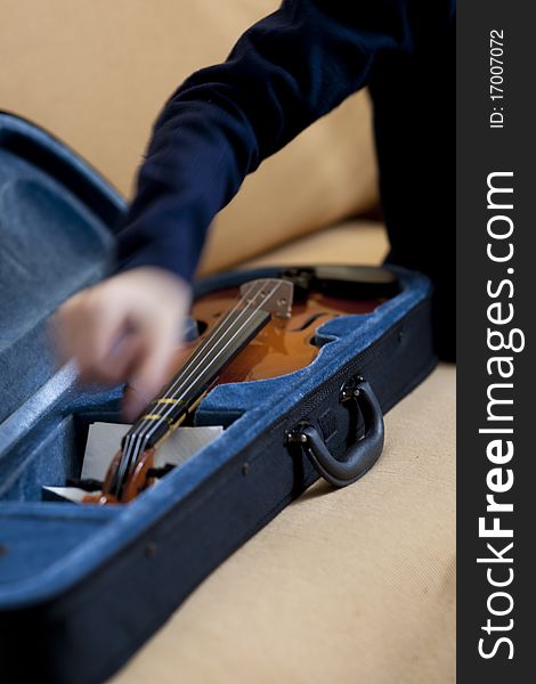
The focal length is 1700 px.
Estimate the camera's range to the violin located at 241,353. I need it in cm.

~99.4 centimeters.

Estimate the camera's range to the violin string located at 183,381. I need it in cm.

~91.9 centimeters.

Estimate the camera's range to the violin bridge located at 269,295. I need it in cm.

~107.2 centimeters.

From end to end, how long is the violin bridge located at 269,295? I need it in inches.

~1.3 inches.

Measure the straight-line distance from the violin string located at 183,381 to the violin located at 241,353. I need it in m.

~0.082 meters.

